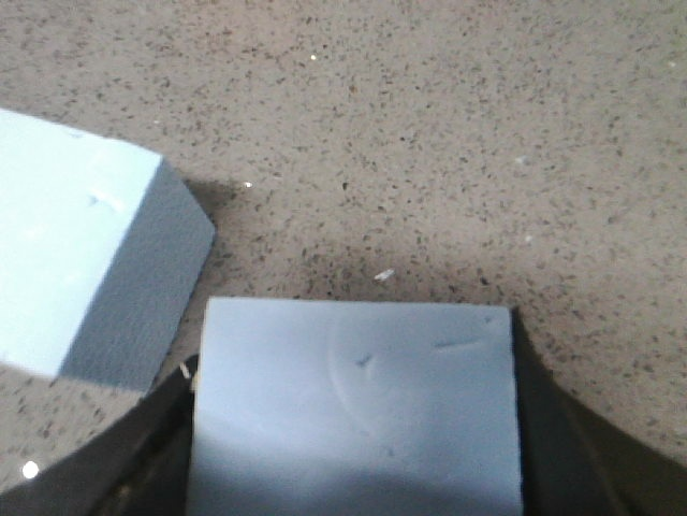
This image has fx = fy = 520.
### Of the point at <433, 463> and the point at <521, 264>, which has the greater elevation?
the point at <433, 463>

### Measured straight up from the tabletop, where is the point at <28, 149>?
58 millimeters

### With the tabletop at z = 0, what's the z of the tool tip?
52 millimeters

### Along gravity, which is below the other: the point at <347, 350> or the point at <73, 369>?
the point at <73, 369>

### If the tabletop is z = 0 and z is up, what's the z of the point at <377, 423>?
77 millimeters

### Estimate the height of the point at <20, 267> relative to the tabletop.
58 millimeters

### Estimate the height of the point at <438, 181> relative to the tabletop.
0 millimeters

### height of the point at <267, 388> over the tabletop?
77 millimeters

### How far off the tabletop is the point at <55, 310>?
58 millimeters

